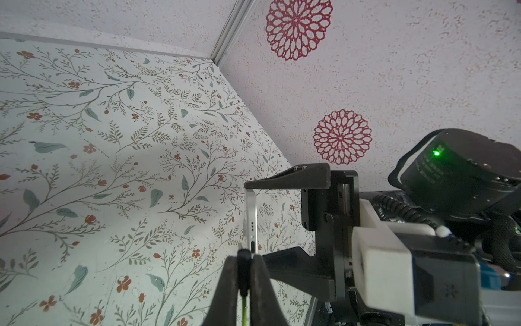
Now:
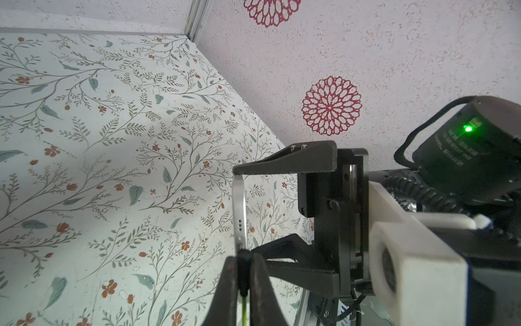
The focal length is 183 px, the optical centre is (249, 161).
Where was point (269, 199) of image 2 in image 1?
[277, 219]
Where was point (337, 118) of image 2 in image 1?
[347, 149]
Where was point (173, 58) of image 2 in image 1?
[199, 79]
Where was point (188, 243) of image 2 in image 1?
[199, 252]
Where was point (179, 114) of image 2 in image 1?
[200, 128]
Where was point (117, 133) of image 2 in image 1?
[145, 139]
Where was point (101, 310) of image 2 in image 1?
[114, 304]
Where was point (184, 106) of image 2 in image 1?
[206, 122]
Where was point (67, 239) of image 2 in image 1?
[93, 230]
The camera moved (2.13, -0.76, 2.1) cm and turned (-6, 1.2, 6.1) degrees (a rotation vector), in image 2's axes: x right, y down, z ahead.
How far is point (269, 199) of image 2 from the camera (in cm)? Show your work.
Same point in image 1: (277, 219)
Lens distortion: small
Corrected for the turn = (277, 219) rotated by (6, -1.2, -6.1) degrees = (277, 195)
Shift in x = 277 - 269 = 8 px, too small to triangulate
Depth ≈ 43.9 cm
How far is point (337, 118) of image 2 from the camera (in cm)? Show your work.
Same point in image 1: (347, 149)
Lens distortion: small
Corrected for the turn = (347, 149) rotated by (6, -1.2, -6.1) degrees = (341, 120)
Shift in x = 341 - 337 = 4 px, too small to triangulate
Depth ≈ 56.8 cm
